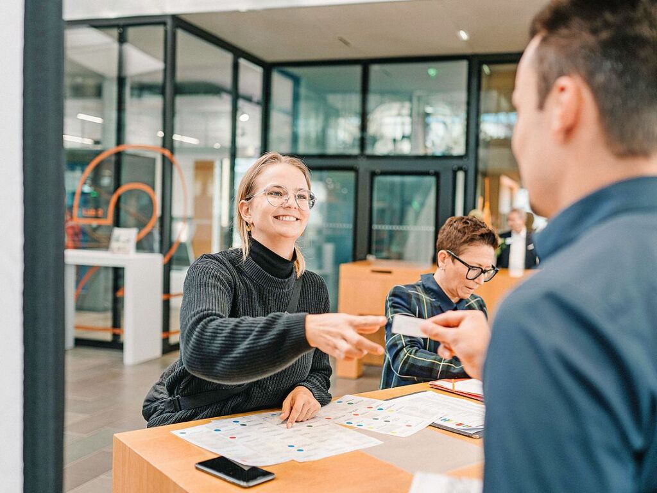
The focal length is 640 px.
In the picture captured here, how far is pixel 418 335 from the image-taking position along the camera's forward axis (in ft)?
4.69

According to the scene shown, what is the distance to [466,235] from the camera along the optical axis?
2.75 meters

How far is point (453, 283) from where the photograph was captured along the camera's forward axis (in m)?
2.80

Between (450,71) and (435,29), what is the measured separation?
3.93 feet

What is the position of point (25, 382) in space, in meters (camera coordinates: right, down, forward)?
(-0.48, 0.22, 1.02)

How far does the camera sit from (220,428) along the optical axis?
179 centimetres

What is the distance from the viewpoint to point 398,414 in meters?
2.02

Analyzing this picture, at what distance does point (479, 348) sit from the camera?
4.15ft

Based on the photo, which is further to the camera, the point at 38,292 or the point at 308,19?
the point at 308,19

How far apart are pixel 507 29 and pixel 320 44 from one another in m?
2.34

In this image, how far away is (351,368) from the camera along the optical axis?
6.01 meters

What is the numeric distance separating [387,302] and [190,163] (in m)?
5.35

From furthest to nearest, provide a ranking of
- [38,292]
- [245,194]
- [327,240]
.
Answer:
[327,240]
[245,194]
[38,292]

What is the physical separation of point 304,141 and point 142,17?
274cm

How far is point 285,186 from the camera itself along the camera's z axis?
223cm

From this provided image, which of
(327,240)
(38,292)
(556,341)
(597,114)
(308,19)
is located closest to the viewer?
(556,341)

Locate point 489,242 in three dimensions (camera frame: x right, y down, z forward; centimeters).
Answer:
(70, -2, 279)

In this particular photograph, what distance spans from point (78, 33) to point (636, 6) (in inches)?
302

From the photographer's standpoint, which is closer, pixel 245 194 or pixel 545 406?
pixel 545 406

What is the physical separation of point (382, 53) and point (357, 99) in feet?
2.31

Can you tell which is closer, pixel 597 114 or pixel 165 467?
pixel 597 114

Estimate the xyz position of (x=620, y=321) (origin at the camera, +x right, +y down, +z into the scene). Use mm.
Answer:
(300, 77, 653)

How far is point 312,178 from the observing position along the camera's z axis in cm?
873
